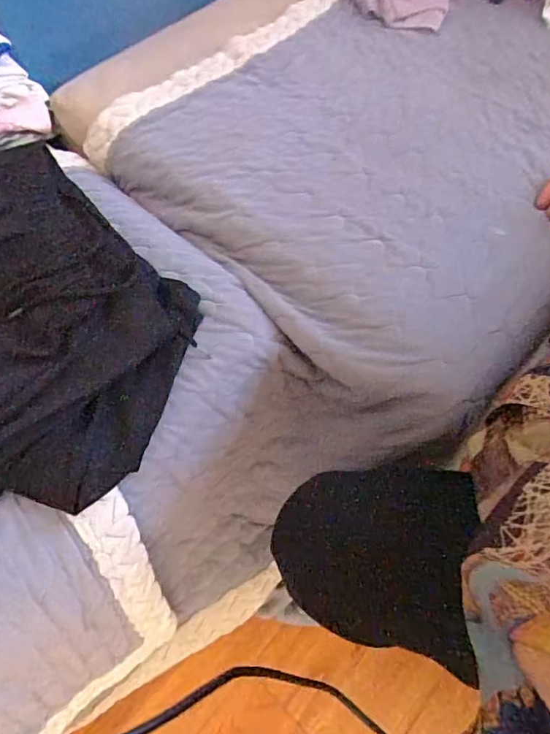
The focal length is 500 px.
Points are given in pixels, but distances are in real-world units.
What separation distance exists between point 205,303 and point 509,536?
0.327m

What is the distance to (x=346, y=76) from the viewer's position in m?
0.664

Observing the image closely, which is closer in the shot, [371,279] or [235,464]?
[371,279]

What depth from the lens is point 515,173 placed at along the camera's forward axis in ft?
1.930

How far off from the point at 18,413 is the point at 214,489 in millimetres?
276

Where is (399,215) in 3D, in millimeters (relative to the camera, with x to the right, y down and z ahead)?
(134, -166, 542)

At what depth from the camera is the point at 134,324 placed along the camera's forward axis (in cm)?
43.4

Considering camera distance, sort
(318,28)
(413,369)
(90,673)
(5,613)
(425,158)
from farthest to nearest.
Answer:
(318,28) → (425,158) → (90,673) → (413,369) → (5,613)

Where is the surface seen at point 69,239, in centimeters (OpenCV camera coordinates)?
(-17.9, -11.1, 42.8)

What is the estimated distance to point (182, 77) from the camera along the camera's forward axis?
0.633 metres

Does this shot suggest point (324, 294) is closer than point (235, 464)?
Yes

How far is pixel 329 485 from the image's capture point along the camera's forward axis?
1.589 ft

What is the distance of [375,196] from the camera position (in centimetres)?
55.6

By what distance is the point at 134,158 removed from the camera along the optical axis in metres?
0.588

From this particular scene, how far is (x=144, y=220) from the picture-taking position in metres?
0.563

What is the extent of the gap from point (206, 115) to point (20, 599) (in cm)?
55.3

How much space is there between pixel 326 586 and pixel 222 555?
0.798 feet

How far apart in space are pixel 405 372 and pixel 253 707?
1.716 feet

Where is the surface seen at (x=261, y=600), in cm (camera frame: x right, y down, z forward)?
(-1.9, 30.2, 66.7)

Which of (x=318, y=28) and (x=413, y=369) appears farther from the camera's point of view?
(x=318, y=28)

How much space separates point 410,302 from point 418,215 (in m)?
0.115

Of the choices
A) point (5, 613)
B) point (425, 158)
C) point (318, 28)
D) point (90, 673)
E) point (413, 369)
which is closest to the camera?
point (5, 613)

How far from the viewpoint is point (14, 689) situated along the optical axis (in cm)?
44.9
